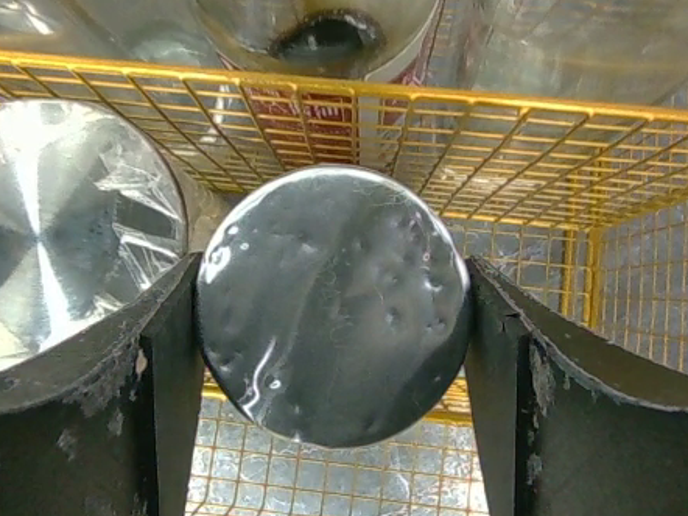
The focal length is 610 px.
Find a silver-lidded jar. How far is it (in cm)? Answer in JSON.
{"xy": [335, 278], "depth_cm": 11.9}
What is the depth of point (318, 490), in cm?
31.3
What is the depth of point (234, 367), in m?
0.121
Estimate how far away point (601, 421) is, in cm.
6.9
